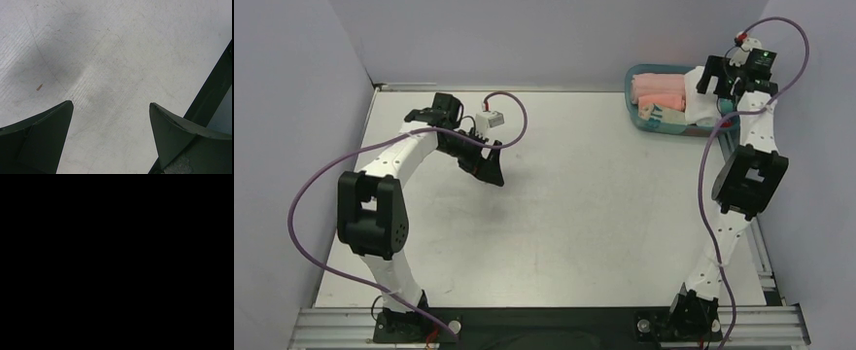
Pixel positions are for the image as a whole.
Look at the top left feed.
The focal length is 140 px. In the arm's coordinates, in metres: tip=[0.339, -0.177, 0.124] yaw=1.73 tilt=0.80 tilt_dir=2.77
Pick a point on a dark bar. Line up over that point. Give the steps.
Dark bar: at (213, 91)
Going straight down, the gripper lands at: (83, 86)
Offset right in the picture ~ 0.418 m
Offset up in the picture ~ -0.056 m
Picture right, in the arm's axes = (cos(yaw), sin(yaw)) = (cos(1.73), sin(1.73)) = (-0.159, 0.987)
Picture up, in the arm's axes = (-sin(yaw), cos(yaw)) = (-0.987, -0.159)
Move = offset right * picture right + offset up * picture up = 0.418 * (-0.159, 0.987) + (-0.056) * (-0.987, -0.159) = (-0.011, 0.421) m
New position = tip + move = (0.339, -0.177) + (-0.011, 0.421) = (0.328, 0.244) m
Distance to move = sqrt((-0.011)**2 + 0.421**2) = 0.421 m
Lined up before moving (within 0.02 m)? 0.421 >= 0.02, so no
